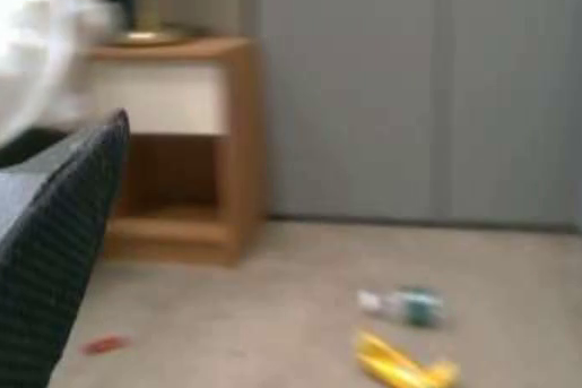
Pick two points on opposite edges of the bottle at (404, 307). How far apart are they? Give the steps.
True span ≈ 19.1 cm
Edges: (358, 307), (442, 307)
Span in pixels = 442 − 358 = 84 px
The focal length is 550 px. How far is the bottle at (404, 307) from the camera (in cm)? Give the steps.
Depth = focal length × true span / span in pixels = 550 × 19.1 / 84 = 125.1 cm
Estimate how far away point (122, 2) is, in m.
1.64
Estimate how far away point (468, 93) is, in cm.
156.2
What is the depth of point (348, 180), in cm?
167.6
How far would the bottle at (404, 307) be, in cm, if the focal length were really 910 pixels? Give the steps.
Depth = focal length × true span / span in pixels = 910 × 19.1 / 84 = 206.9 cm
